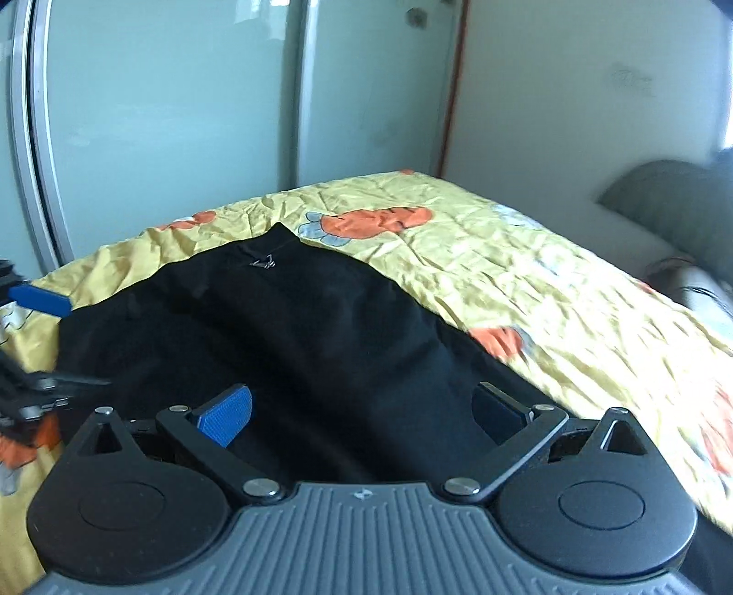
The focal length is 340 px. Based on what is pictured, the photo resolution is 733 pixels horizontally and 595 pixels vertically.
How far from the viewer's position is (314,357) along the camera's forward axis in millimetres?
250

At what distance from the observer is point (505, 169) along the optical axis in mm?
1351

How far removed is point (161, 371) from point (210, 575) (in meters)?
0.259

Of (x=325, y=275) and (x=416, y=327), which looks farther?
(x=325, y=275)

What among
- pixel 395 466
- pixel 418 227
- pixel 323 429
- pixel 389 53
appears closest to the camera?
pixel 395 466

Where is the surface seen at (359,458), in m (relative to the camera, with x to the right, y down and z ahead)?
(-0.001, 0.096, 0.203)

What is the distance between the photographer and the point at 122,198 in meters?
0.662

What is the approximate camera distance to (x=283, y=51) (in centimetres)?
74.7

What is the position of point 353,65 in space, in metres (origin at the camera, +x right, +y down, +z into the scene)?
(-0.026, -0.774, 0.909)

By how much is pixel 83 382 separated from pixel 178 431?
0.794ft

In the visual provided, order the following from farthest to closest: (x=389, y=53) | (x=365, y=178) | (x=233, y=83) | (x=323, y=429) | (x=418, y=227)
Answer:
(x=389, y=53)
(x=233, y=83)
(x=365, y=178)
(x=418, y=227)
(x=323, y=429)

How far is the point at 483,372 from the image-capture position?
0.835 ft

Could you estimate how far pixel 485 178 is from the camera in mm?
1437

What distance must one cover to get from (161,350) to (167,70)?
28.35 inches

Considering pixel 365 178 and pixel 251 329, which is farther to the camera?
pixel 365 178

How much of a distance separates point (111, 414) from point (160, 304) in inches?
10.11

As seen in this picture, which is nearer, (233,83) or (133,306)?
(133,306)

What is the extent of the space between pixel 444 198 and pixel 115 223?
0.763m

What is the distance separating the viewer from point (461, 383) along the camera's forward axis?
0.241m

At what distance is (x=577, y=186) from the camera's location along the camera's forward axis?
1144 millimetres

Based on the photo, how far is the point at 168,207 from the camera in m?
0.773

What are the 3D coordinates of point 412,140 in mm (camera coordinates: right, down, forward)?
(211, -696, 1313)

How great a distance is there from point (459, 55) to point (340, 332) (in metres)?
1.558
